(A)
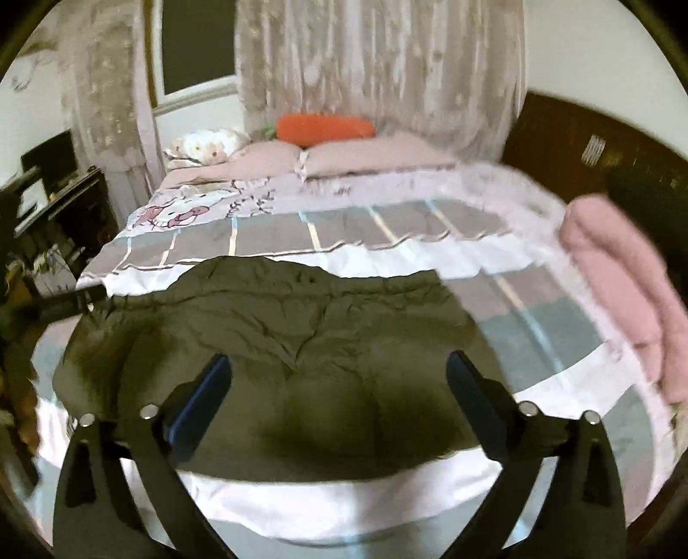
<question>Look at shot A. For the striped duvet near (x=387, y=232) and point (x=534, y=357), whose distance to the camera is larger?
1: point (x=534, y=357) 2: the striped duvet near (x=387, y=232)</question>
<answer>2</answer>
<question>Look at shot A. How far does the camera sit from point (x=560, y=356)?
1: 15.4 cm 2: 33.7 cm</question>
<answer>2</answer>
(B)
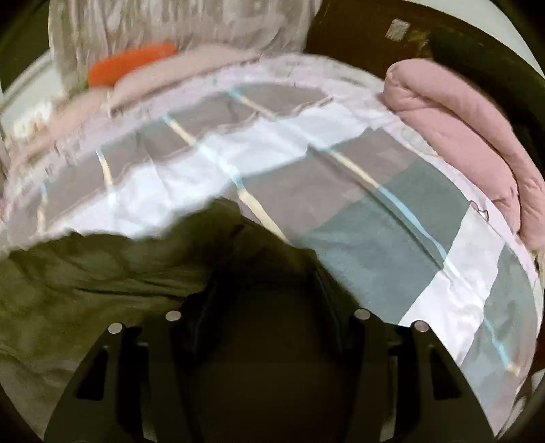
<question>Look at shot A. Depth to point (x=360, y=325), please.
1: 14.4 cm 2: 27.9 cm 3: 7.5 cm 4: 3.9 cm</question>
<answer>2</answer>
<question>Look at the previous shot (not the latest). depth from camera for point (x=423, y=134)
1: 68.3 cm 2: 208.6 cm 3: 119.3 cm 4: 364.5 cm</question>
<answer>3</answer>
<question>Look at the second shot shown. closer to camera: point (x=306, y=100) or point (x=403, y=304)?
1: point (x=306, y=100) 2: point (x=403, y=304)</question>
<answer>2</answer>
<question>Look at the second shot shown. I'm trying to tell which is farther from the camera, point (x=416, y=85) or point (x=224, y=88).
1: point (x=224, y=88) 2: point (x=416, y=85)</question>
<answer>1</answer>
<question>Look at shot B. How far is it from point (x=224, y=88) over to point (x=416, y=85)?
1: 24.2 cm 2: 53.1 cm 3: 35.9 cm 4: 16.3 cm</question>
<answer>2</answer>
